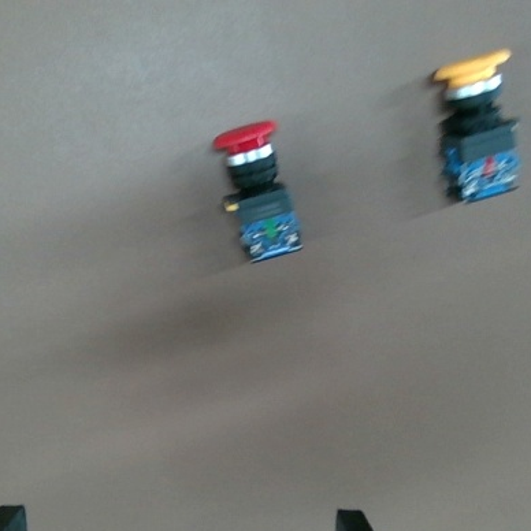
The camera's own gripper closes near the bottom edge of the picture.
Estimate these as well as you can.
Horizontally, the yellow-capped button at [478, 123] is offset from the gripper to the right.
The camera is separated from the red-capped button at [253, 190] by 12.6 inches.
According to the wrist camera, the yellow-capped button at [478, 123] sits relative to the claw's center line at 6.5 inches up.
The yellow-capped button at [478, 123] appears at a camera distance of 12.2 inches.
